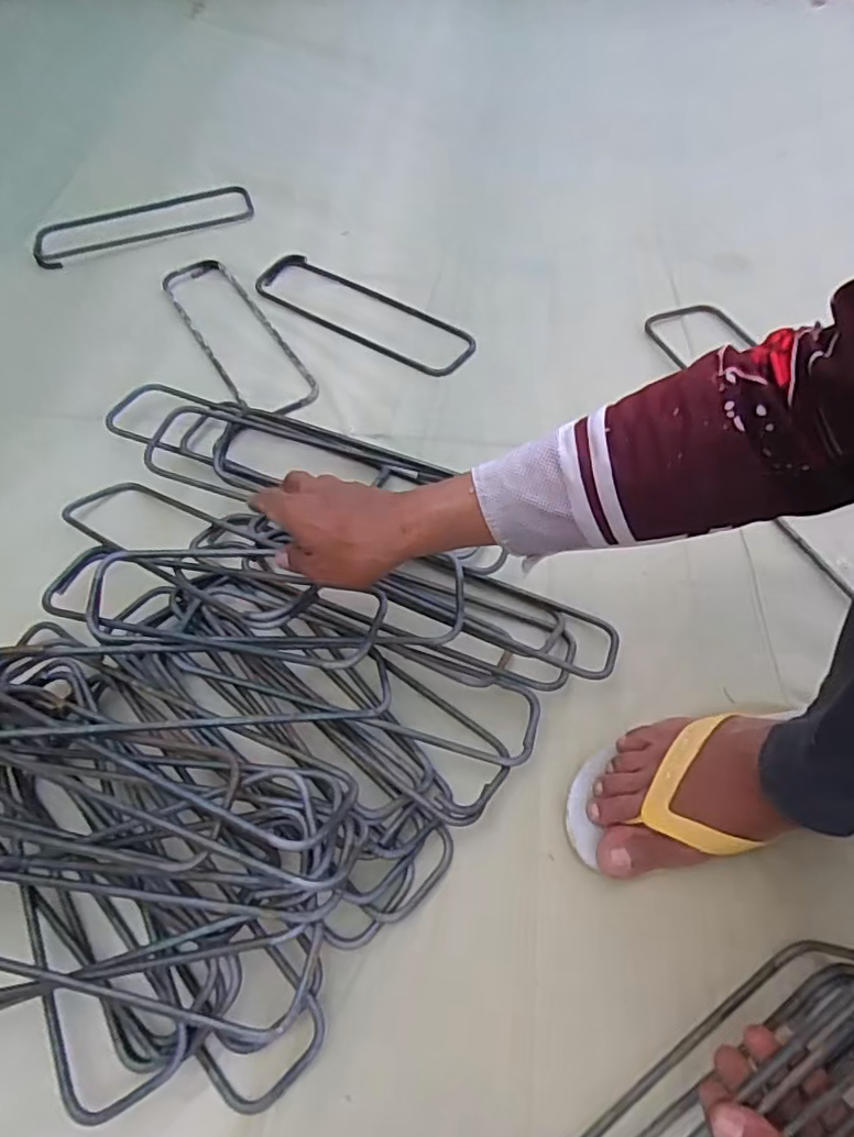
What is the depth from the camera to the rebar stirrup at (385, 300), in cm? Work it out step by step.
Edges: (265, 269), (465, 363)
Real size across the line of sight ≈ 26.6 cm
Size in the image = sqrt((465 - 265)^2 + (363 - 269)^2) = 221 px
Focal length ≈ 660 px
Distance from the camera = focal length * real size / size in the image = 660 * 26.6 / 221 = 79.4 cm
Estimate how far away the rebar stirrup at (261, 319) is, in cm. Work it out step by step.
Edges: (181, 267), (291, 413)
Real size across the line of sight ≈ 21.7 cm
Size in the image = sqrt((291 - 181)^2 + (413 - 267)^2) = 183 px
Distance from the camera = focal length * real size / size in the image = 660 * 21.7 / 183 = 78.3 cm
